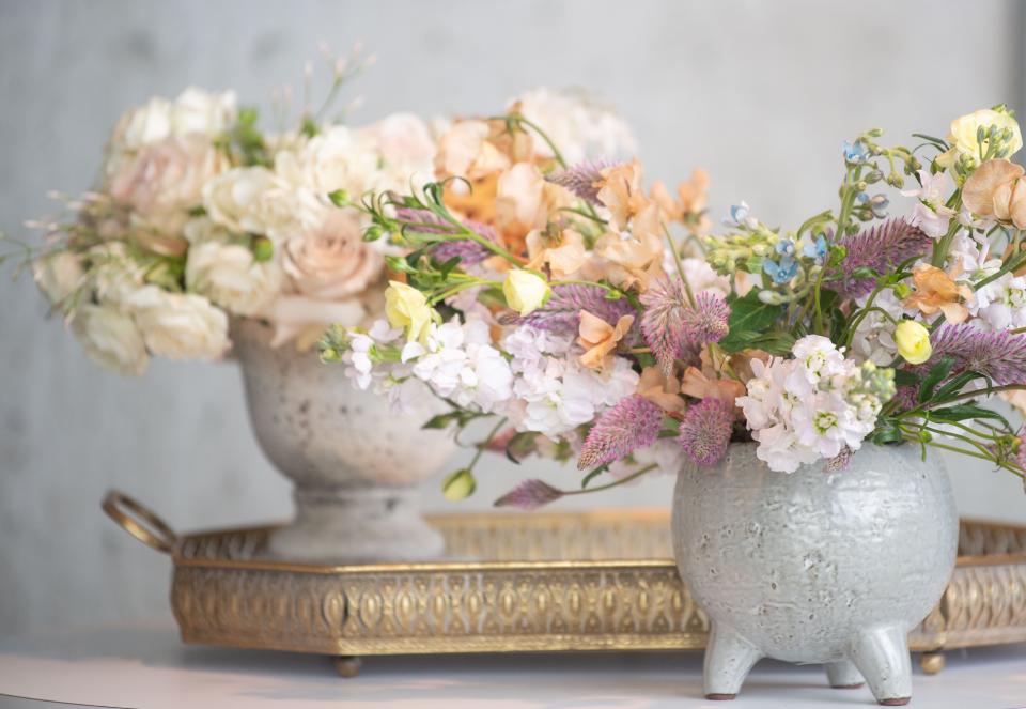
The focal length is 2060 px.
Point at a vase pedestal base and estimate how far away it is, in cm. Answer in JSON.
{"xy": [357, 528], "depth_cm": 133.9}
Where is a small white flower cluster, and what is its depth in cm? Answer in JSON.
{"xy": [490, 373], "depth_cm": 103.7}
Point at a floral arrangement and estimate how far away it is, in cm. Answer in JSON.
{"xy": [239, 221], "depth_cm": 126.7}
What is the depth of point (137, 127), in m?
1.34
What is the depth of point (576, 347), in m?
1.06
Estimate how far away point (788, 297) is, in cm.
101.2
